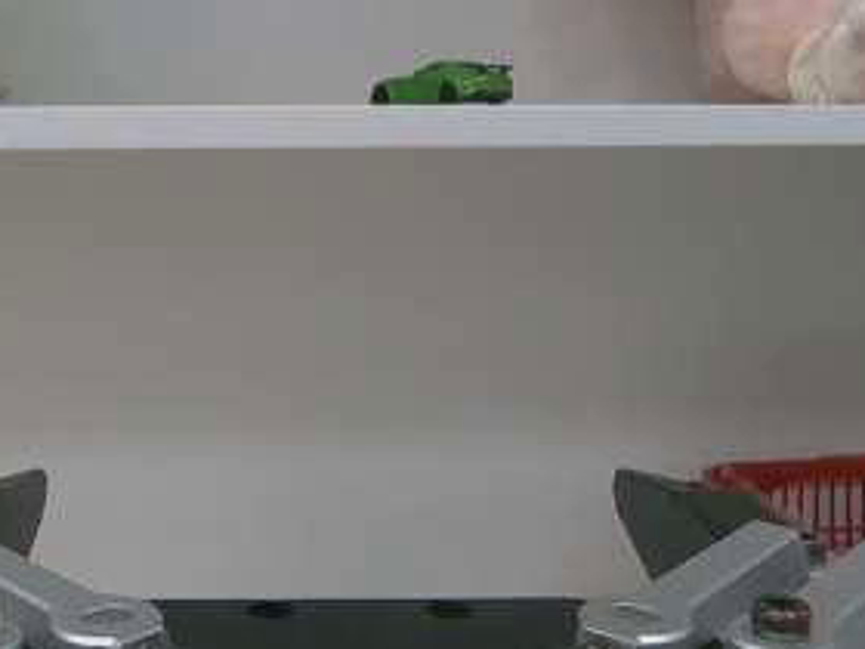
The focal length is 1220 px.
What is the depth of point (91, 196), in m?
0.764
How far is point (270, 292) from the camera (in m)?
0.776
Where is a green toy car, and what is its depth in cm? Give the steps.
Position in the image: (443, 81)
Edges: (378, 81), (511, 81)
Size in the image = 511 − 378 = 133 px
True size ≈ 7.4 cm
Distance from the camera = focal length × true size / size in the image = 1220 × 7.4 / 133 = 67.9 cm
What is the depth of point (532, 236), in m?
0.786
